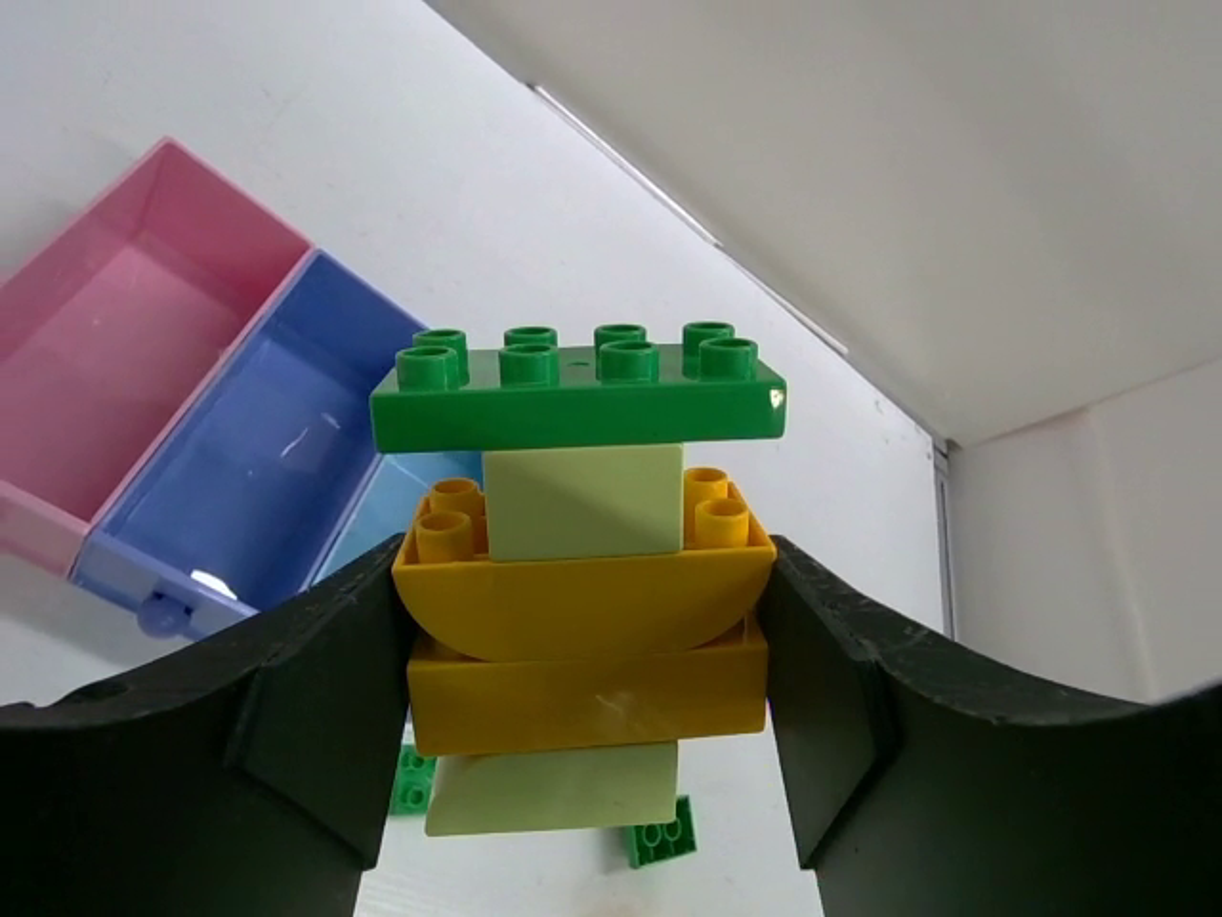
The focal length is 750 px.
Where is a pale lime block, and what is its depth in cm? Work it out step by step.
Pixel: (562, 505)
Edges: (487, 506), (681, 499)
Size in the image = √((681 − 487)² + (506 − 499)²) = 194 px
True size ≈ 3.1 cm
Depth = focal length × true size / size in the image = 750 × 3.1 / 194 = 12.0 cm
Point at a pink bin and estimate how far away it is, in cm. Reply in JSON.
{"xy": [121, 319], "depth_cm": 34.8}
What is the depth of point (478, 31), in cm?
60.0
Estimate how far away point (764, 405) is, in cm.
11.5
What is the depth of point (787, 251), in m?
0.740
